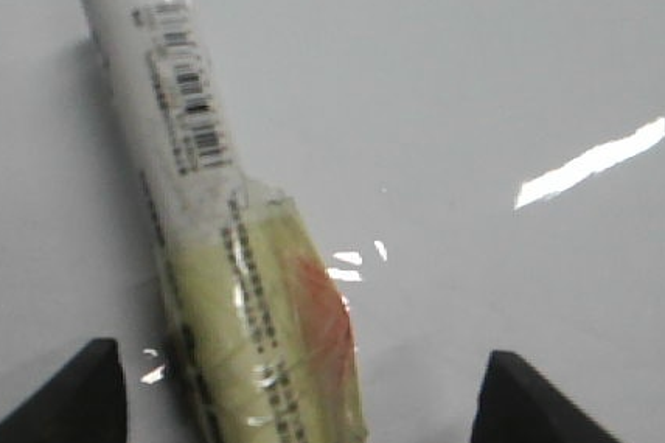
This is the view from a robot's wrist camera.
For the yellowish marker pen at (257, 311), what's the left/right correction for the gripper?
Estimate: 0.006 m to the left.
Check the wrist cam and decide if the hand goes up or down to aim at the yellowish marker pen at (257, 311).
Up from the camera's view.
